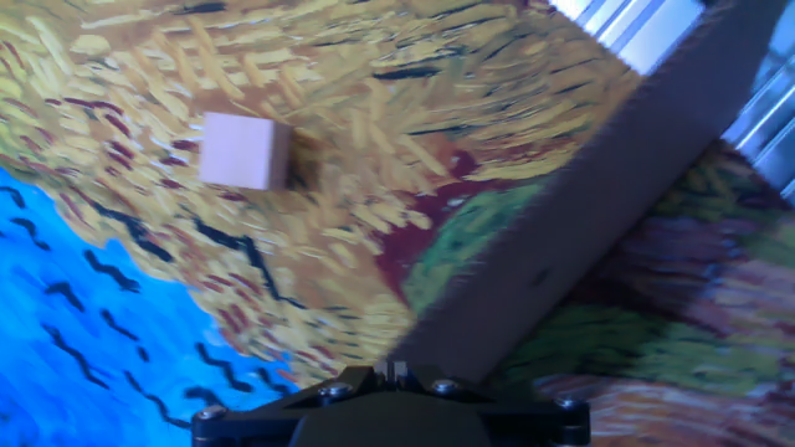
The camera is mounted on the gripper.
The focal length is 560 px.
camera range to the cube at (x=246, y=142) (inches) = 18.7
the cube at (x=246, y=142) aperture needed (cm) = 7.5
